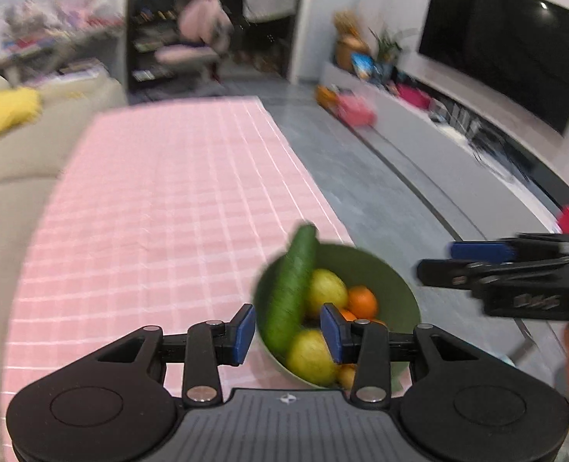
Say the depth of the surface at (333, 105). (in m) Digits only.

2.15

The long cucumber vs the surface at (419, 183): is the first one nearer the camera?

Yes.

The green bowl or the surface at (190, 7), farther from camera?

surface at (190, 7)

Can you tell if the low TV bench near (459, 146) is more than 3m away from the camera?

No.

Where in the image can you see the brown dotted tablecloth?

Not in the image.

